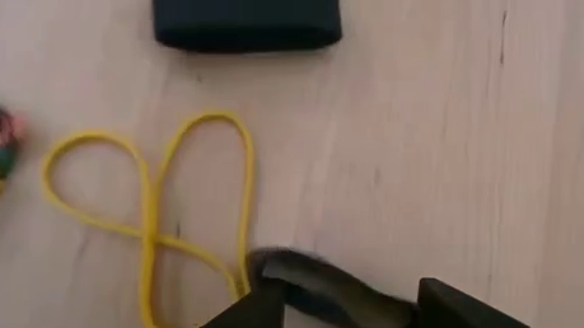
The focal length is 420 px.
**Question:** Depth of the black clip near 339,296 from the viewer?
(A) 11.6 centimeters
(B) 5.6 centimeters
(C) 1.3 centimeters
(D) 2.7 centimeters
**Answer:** (A) 11.6 centimeters

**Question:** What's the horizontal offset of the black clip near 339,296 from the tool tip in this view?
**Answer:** left 0.5 centimeters

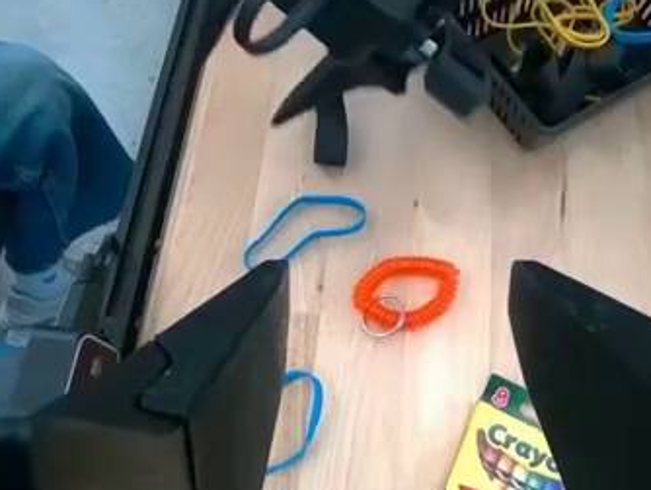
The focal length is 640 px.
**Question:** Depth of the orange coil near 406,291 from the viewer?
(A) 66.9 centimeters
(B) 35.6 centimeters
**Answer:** (B) 35.6 centimeters

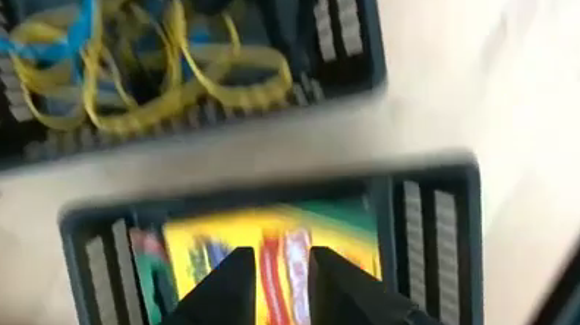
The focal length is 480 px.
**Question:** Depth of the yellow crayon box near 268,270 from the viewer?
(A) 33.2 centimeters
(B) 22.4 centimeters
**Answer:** (B) 22.4 centimeters

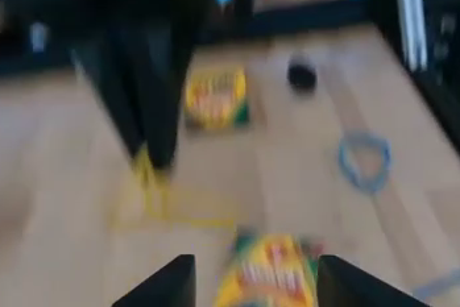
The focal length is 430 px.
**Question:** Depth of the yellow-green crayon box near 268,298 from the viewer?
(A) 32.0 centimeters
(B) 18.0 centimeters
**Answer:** (A) 32.0 centimeters

